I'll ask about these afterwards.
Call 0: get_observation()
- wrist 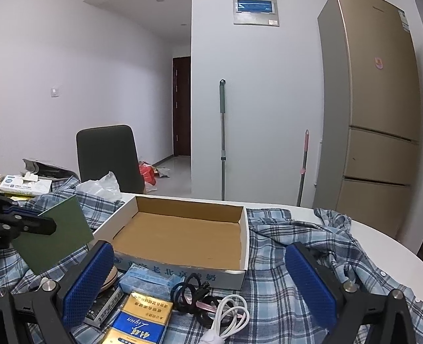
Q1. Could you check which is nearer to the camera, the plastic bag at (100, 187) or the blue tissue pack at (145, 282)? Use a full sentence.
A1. Measured from the camera, the closer of the plastic bag at (100, 187) and the blue tissue pack at (145, 282) is the blue tissue pack.

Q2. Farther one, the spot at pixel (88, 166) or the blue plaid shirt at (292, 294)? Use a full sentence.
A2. Of the spot at pixel (88, 166) and the blue plaid shirt at (292, 294), the one farther from the camera is the spot at pixel (88, 166).

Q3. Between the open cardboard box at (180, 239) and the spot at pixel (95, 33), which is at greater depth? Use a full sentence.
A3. Given the open cardboard box at (180, 239) and the spot at pixel (95, 33), the farther one from the lens is the spot at pixel (95, 33).

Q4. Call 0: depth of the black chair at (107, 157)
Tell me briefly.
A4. The depth of the black chair at (107, 157) is 1063 mm.

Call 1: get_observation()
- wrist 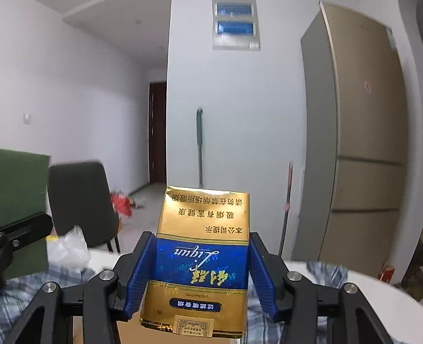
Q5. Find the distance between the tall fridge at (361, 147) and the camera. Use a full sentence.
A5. The range from the camera to the tall fridge at (361, 147) is 768 mm.

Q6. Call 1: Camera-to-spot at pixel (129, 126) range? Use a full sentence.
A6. From where the picture was taken, the spot at pixel (129, 126) is about 3230 mm away.

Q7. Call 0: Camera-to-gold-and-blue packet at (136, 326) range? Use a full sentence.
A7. The distance from the camera to the gold-and-blue packet at (136, 326) is 157 mm.

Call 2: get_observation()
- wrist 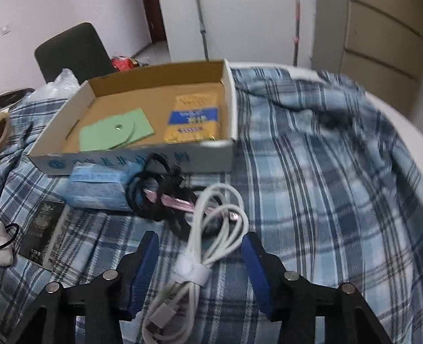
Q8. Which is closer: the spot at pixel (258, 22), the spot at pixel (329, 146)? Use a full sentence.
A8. In this photo, of the spot at pixel (258, 22) and the spot at pixel (329, 146), the one closer to the camera is the spot at pixel (329, 146).

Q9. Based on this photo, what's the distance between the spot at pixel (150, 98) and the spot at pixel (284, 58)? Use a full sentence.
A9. The real-world distance between the spot at pixel (150, 98) and the spot at pixel (284, 58) is approximately 1213 mm.

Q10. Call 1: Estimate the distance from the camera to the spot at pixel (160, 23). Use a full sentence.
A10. The distance between the camera and the spot at pixel (160, 23) comes out to 1993 mm.

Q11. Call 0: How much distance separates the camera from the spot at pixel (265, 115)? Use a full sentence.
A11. From the lens, the spot at pixel (265, 115) is about 1339 mm away.

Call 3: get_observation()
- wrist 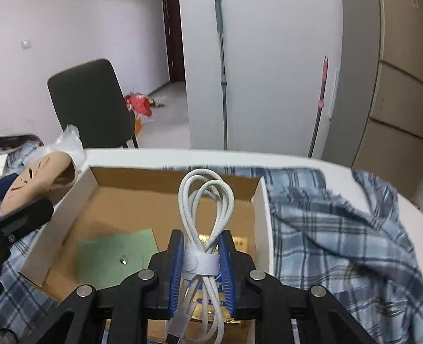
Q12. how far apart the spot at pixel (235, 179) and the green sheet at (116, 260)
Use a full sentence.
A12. The vector from the spot at pixel (235, 179) to the green sheet at (116, 260) has a length of 165 mm.

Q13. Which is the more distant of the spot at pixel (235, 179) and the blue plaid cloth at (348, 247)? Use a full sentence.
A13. Ranking the spot at pixel (235, 179) and the blue plaid cloth at (348, 247) by depth, the farther comes out as the spot at pixel (235, 179).

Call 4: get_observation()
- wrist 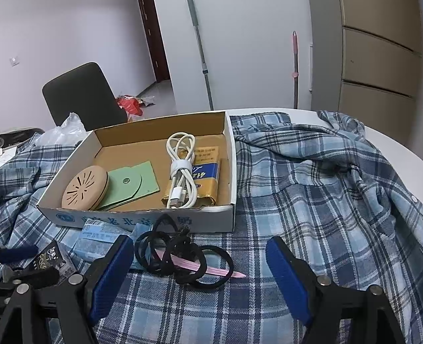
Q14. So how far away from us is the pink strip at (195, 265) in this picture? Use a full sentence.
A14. The pink strip at (195, 265) is at a depth of 159 mm.

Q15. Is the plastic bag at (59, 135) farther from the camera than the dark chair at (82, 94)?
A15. No.

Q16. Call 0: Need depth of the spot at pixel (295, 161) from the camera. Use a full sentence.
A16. The spot at pixel (295, 161) appears at a camera distance of 1374 mm.

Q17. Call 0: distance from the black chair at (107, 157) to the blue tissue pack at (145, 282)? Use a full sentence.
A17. The direct distance between the black chair at (107, 157) and the blue tissue pack at (145, 282) works out to 1016 mm.

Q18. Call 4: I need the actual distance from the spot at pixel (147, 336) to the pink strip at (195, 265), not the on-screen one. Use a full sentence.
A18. The distance from the spot at pixel (147, 336) to the pink strip at (195, 265) is 75 mm.

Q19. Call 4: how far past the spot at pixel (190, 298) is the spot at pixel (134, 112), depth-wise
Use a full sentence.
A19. Relative to the spot at pixel (190, 298), the spot at pixel (134, 112) is further back by 2190 mm.

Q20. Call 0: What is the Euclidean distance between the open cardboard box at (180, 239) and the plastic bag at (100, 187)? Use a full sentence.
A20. The segment joining the open cardboard box at (180, 239) and the plastic bag at (100, 187) has a length of 269 mm.

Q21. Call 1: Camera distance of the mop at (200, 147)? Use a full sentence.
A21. The mop at (200, 147) lies at roughly 1329 mm from the camera.

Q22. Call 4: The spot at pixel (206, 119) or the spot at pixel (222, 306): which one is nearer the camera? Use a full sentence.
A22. Of the spot at pixel (206, 119) and the spot at pixel (222, 306), the shallower in depth is the spot at pixel (222, 306).

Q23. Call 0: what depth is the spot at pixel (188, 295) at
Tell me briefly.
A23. The depth of the spot at pixel (188, 295) is 213 mm.

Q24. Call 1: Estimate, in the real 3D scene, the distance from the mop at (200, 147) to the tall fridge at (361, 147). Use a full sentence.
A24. distance from the mop at (200, 147) to the tall fridge at (361, 147) is roughly 966 mm

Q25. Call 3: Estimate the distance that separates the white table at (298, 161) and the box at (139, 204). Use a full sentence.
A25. The direct distance between the white table at (298, 161) and the box at (139, 204) works out to 273 mm.

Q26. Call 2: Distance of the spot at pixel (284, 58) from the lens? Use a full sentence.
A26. The spot at pixel (284, 58) appears at a camera distance of 1138 mm.

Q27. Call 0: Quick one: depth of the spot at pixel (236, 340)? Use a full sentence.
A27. The camera depth at the spot at pixel (236, 340) is 166 mm.

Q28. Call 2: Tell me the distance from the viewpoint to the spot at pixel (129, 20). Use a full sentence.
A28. The picture puts the spot at pixel (129, 20) at a depth of 2464 mm.

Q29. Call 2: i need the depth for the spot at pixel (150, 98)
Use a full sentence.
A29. The spot at pixel (150, 98) appears at a camera distance of 284 mm.

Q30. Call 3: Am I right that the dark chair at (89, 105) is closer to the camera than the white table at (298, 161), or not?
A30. No.

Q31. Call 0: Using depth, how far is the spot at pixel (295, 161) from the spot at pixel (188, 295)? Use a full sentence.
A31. The distance separating the spot at pixel (295, 161) and the spot at pixel (188, 295) is roughly 1336 mm.

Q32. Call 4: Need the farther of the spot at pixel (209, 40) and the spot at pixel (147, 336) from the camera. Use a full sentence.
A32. Between the spot at pixel (209, 40) and the spot at pixel (147, 336), the one lying at greater depth is the spot at pixel (209, 40).

